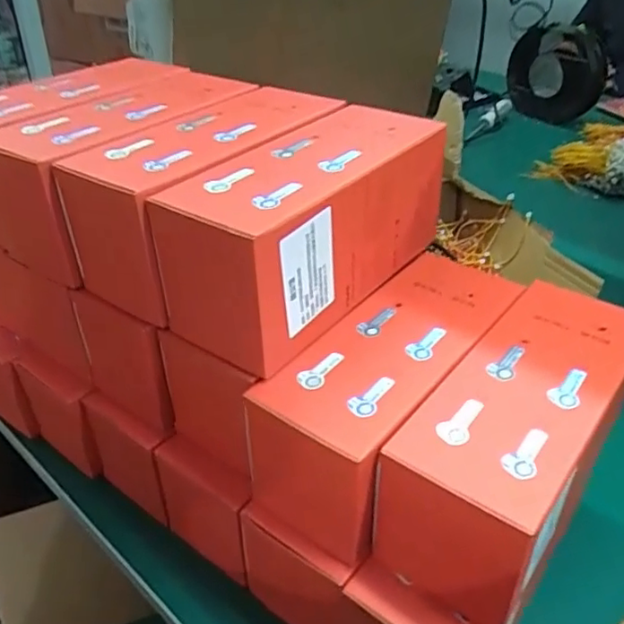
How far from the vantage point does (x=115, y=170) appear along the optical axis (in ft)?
1.071

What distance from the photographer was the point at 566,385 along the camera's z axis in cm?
31.0

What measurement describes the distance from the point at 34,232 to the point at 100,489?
202mm

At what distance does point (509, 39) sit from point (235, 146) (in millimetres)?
859

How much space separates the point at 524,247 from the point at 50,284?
47.3 cm

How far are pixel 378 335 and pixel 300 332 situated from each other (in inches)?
1.97

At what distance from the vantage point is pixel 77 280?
15.22 inches

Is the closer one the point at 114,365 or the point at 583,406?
the point at 583,406

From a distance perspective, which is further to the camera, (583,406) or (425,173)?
(425,173)

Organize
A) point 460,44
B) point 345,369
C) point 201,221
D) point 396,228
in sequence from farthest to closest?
point 460,44
point 396,228
point 345,369
point 201,221

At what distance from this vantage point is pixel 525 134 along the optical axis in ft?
3.361

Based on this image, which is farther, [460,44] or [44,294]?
[460,44]

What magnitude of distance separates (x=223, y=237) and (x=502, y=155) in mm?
844

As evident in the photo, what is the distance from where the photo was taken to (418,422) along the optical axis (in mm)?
296

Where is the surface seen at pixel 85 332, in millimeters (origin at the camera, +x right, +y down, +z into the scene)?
(-150, 13, 402)

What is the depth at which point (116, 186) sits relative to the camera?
0.313 meters

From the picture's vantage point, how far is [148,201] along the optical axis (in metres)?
0.305

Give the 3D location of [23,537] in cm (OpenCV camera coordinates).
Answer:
(-40.6, 31.7, 85.5)

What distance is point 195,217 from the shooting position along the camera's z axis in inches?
11.53

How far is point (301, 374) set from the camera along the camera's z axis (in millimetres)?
321

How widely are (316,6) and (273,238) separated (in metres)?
0.680

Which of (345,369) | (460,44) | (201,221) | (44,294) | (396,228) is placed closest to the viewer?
(201,221)

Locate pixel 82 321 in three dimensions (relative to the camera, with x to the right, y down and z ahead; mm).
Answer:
(-150, 6, 397)
